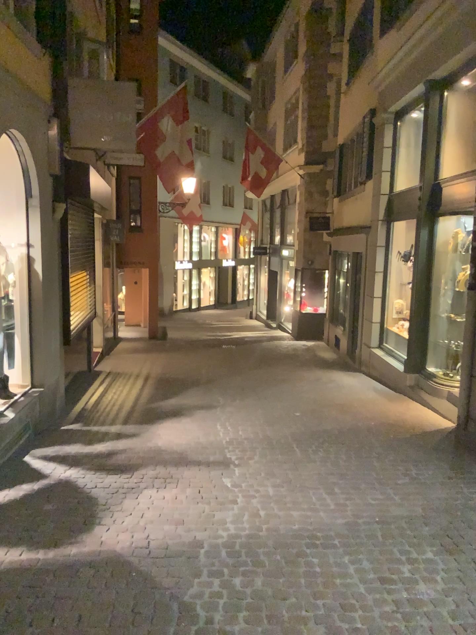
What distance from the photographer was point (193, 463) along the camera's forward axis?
461cm

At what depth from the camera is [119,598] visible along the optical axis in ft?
8.69

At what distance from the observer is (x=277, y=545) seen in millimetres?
3219

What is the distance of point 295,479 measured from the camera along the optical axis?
14.3 ft

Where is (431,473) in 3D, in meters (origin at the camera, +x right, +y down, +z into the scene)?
(1.67, 1.40, 4.54)

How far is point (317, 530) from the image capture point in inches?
135

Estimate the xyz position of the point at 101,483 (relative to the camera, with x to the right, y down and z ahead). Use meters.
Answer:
(-1.05, 1.34, 4.09)

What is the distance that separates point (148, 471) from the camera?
438cm

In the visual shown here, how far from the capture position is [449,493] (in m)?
4.12

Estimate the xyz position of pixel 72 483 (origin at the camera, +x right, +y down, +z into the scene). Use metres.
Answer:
(-1.27, 1.33, 4.06)

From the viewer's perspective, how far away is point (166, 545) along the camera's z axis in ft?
10.4

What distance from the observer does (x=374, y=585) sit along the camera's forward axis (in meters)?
2.84

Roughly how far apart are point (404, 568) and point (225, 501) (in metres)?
1.34

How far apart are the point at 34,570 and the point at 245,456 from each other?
7.59 feet
